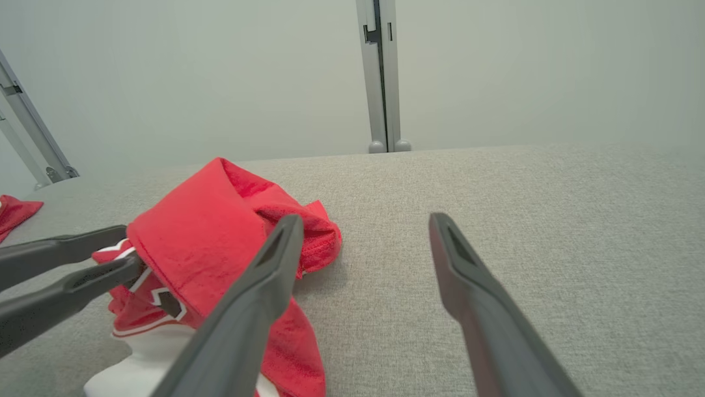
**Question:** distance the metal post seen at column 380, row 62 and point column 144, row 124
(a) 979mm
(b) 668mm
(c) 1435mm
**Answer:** (b)

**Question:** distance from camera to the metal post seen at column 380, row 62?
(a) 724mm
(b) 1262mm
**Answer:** (a)

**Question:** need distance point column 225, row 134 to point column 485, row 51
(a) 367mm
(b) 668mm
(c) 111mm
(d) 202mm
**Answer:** (b)

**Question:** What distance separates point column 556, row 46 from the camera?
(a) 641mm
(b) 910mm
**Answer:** (a)

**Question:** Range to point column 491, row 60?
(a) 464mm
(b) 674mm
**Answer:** (b)

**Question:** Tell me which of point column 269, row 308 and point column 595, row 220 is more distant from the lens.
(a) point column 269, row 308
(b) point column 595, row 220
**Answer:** (b)

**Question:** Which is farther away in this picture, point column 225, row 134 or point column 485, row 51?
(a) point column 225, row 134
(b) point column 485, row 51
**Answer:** (a)

